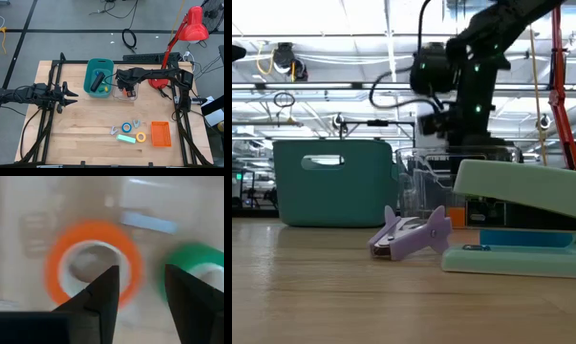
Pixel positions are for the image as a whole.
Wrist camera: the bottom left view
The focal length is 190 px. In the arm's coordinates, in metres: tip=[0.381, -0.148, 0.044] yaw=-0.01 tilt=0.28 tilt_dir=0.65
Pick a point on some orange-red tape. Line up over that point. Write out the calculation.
Orange-red tape: at (94, 264)
Where the gripper would land: (125, 253)
Gap right in the picture ≈ -0.024 m
Gap up in the picture ≈ -0.010 m
Picture right, in the arm's axes = (cos(yaw), sin(yaw)) = (cos(-0.01), sin(-0.01)) = (1.000, -0.010)
Picture up, in the arm's axes = (-sin(yaw), cos(yaw)) = (0.010, 1.000)
Move = gap right * picture right + gap up * picture up = -0.024 * (1.000, -0.010) + (-0.010) * (0.010, 1.000) = (-0.024, -0.010) m
Target = tip + move = (0.381, -0.148) + (-0.024, -0.010) = (0.357, -0.158) m
Distance to move = sqrt((-0.024)^2 + (-0.010)^2) = 0.026 m
Already lined up (within 0.02 m)? 0.026 >= 0.02, so no
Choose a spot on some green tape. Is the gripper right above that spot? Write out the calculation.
Green tape: at (202, 269)
Where the gripper would land: (125, 253)
Gap right in the picture ≈ 0.057 m
Gap up in the picture ≈ -0.011 m
Picture right, in the arm's axes = (cos(yaw), sin(yaw)) = (cos(-0.01), sin(-0.01)) = (1.000, -0.010)
Picture up, in the arm's axes = (-sin(yaw), cos(yaw)) = (0.010, 1.000)
Move = gap right * picture right + gap up * picture up = 0.057 * (1.000, -0.010) + (-0.011) * (0.010, 1.000) = (0.057, -0.012) m
Target = tip + move = (0.381, -0.148) + (0.057, -0.012) = (0.438, -0.160) m
Distance to move = sqrt(0.057^2 + (-0.012)^2) = 0.058 m
Lined up (within 0.02 m)? 0.058 >= 0.02, so no
